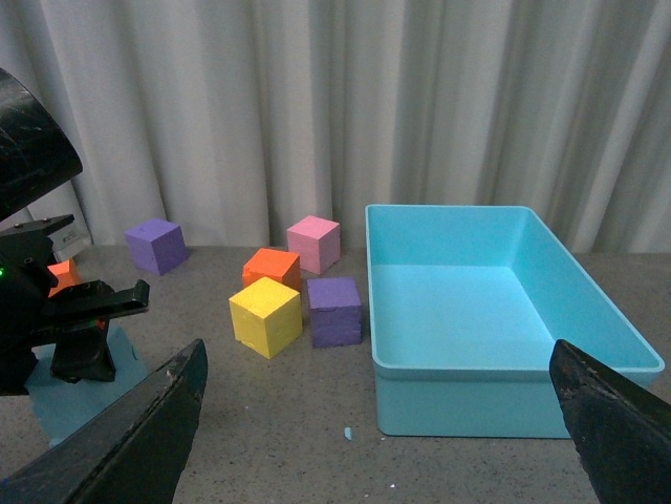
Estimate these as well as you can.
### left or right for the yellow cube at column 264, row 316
left

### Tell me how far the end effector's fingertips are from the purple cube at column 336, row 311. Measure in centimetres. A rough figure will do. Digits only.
38

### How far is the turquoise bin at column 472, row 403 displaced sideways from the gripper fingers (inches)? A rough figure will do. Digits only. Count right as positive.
+4

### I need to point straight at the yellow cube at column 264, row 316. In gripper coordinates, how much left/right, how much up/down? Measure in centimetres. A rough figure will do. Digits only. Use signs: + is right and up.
[-9, -22]

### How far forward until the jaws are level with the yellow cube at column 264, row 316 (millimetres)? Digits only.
287

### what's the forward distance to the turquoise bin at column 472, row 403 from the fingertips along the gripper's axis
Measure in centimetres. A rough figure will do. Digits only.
17

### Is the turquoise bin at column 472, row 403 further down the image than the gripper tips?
yes

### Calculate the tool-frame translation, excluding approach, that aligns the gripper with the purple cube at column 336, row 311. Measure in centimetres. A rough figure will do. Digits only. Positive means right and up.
[-1, -22]

